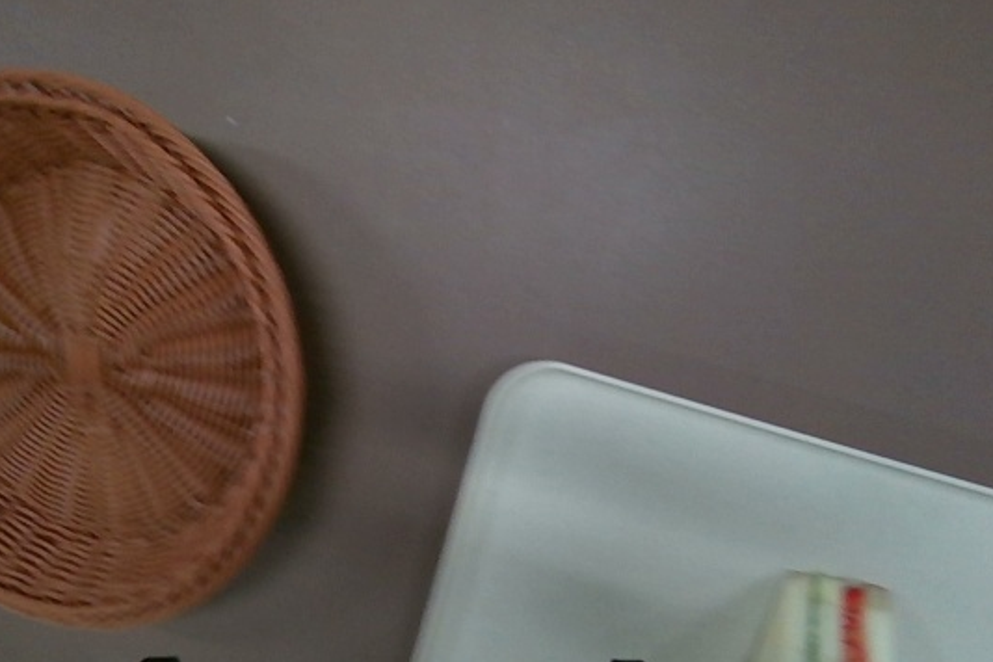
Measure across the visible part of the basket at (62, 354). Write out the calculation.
Physical size: about 28.3 cm
Opposite edges: (79, 84), (79, 623)
Size in the image = 623 - 84 = 539 px
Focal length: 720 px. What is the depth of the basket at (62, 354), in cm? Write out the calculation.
Depth = focal length * physical size / size in the image = 720 * 28.3 / 539 = 37.8 cm
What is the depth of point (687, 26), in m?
0.33
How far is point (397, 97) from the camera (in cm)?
36.6
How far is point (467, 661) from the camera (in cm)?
42.0
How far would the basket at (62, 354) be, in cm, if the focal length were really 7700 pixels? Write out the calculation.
Depth = focal length * physical size / size in the image = 7700 * 28.3 / 539 = 404.3 cm
